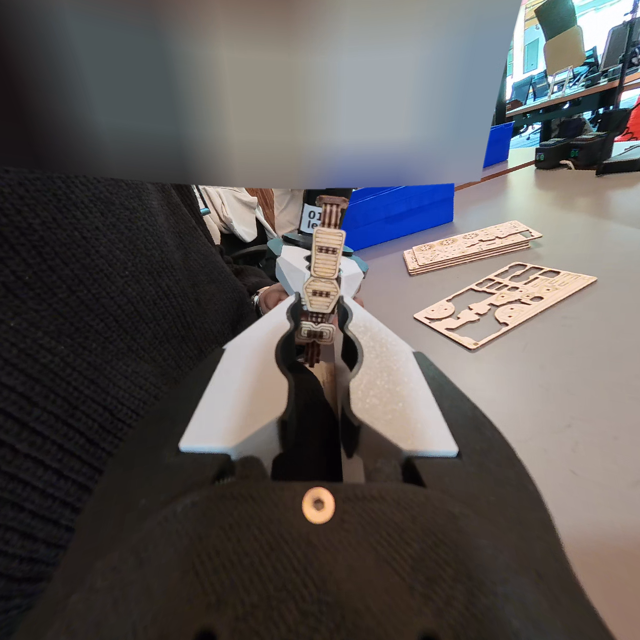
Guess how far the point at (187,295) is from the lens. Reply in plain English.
I'd estimate 18.7 centimeters.
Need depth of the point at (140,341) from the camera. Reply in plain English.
Somewhere near 14.6 centimeters.
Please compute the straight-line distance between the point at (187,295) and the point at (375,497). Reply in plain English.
Approximately 17.8 centimeters.
